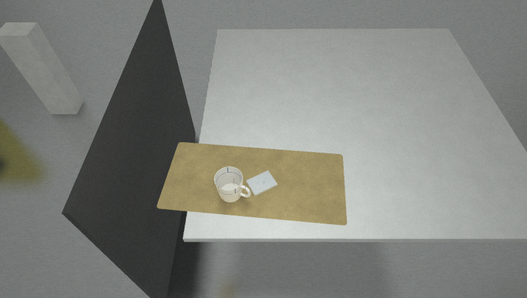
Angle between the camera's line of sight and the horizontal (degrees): 51
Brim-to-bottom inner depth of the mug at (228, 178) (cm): 8.8
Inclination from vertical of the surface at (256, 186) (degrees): 90
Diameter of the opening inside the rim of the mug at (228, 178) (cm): 8.9
